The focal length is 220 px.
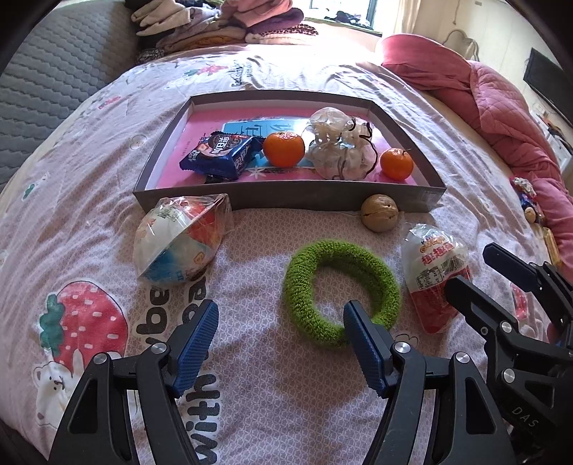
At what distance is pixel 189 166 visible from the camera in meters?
0.191

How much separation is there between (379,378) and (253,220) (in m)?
0.140

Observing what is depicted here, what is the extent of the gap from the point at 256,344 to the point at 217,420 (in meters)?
0.057

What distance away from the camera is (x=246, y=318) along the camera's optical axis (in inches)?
5.16

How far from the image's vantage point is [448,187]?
8.87 inches

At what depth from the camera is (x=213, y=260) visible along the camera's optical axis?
15.0cm

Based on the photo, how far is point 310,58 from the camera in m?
0.497

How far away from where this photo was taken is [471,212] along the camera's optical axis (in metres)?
0.208

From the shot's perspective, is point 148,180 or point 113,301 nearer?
point 113,301

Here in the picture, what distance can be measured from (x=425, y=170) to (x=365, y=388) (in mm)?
232

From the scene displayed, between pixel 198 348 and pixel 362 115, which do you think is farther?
pixel 362 115

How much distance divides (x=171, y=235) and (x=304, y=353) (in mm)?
104

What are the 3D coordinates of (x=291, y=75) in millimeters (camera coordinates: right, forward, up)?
(19, 398, 391)

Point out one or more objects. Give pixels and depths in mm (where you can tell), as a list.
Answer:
- grey tray [287, 202]: 178 mm
- green fuzzy ring [340, 286]
- bedspread [272, 393]: 112 mm
- crumpled clear bag [340, 150]
- blue cookie pack [218, 156]: 178 mm

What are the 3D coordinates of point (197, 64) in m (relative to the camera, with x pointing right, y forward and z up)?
(-0.246, 0.441, 0.524)

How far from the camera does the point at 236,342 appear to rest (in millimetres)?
123

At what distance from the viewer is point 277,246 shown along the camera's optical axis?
161 millimetres

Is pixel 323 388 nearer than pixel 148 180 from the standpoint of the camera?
Yes
